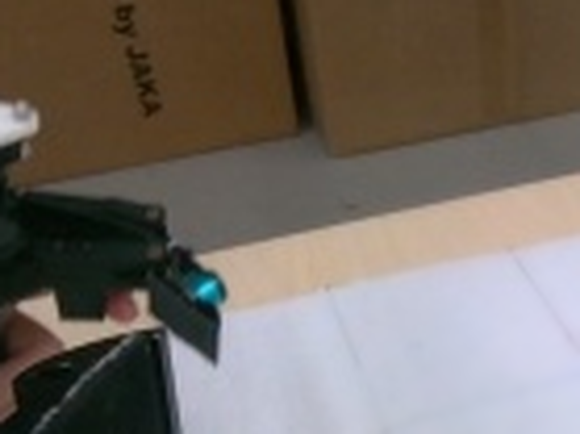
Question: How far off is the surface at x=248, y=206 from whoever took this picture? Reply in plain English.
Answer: In camera coordinates, the surface at x=248, y=206 has a depth of 1.970 m.

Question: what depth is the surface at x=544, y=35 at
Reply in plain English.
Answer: In this image, the depth of the surface at x=544, y=35 is roughly 2.042 m.

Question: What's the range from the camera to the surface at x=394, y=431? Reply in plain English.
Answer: From the lens, the surface at x=394, y=431 is about 0.495 m away.

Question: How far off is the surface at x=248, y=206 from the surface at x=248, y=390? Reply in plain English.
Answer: The segment joining the surface at x=248, y=390 and the surface at x=248, y=206 has a length of 1.431 m.

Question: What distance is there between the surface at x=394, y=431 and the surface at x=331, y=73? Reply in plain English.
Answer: The estimated distance from the surface at x=331, y=73 to the surface at x=394, y=431 is 1.537 m.

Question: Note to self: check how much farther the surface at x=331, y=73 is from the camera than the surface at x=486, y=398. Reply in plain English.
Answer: The depth of the surface at x=331, y=73 exceeds that of the surface at x=486, y=398 by 1.472 m.

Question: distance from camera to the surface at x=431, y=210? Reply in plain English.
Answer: The range from the camera to the surface at x=431, y=210 is 0.697 m.

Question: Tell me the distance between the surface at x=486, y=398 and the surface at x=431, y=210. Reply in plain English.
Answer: From the surface at x=486, y=398 to the surface at x=431, y=210 it is 0.222 m.

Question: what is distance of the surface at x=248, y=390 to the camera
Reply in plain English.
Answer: In this image, the depth of the surface at x=248, y=390 is roughly 0.545 m.

